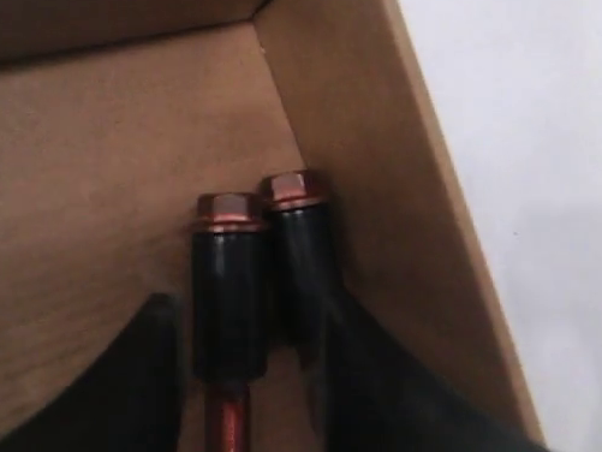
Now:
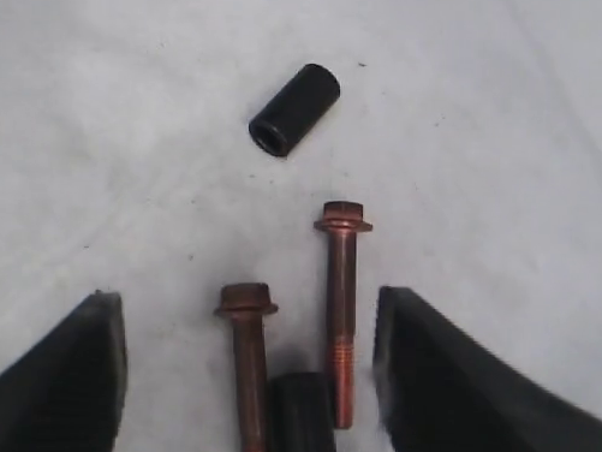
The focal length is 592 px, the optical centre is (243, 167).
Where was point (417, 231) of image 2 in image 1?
out of view
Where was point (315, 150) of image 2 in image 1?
out of view
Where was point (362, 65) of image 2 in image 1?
out of view
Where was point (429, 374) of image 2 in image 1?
on the gripper
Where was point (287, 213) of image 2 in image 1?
out of view
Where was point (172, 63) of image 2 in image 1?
out of view
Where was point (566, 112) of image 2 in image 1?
out of view
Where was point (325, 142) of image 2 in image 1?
out of view
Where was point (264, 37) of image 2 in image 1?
out of view
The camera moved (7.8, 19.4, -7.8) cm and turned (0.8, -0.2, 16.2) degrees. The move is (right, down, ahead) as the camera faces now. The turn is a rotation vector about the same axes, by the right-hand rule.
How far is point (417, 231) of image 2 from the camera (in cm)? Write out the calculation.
Match in image 1: out of view, so can't triangulate
Depth ≈ 23.9 cm
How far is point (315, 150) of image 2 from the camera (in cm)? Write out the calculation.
Match in image 1: out of view, so can't triangulate
Depth ≈ 23.2 cm
